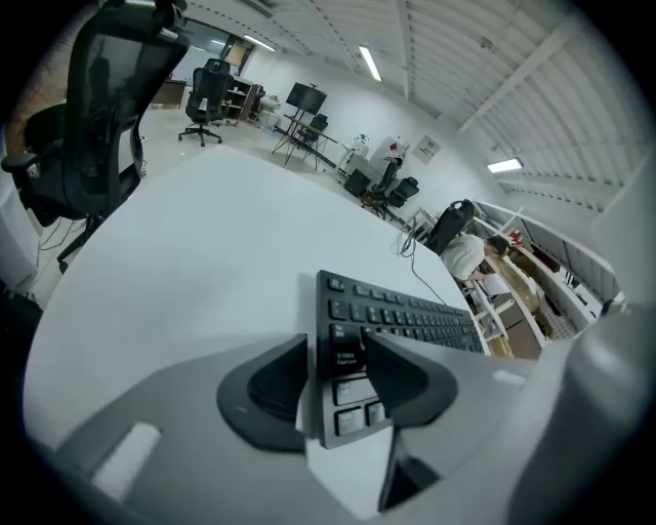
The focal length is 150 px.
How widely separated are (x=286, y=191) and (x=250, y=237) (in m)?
0.127

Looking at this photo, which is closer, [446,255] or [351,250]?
[351,250]

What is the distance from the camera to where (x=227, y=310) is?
105mm

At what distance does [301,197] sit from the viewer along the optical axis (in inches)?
10.00

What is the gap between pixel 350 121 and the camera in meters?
3.199

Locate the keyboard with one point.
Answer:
(410,312)

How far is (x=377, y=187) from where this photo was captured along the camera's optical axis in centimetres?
260.7

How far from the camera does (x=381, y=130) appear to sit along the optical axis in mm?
3036

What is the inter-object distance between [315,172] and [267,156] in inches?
38.43

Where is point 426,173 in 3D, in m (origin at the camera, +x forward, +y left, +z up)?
(3.027, -2.248, 2.028)

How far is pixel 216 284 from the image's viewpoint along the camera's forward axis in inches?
4.35

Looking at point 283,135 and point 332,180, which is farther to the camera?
point 283,135

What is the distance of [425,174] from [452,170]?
0.659 metres

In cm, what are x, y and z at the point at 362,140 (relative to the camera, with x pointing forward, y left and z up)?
(294.5, -70.4, 267.3)

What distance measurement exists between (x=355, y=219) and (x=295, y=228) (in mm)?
151

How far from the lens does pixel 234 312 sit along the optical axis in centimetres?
10.7

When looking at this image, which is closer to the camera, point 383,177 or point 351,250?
point 351,250

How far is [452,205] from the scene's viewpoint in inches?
41.50
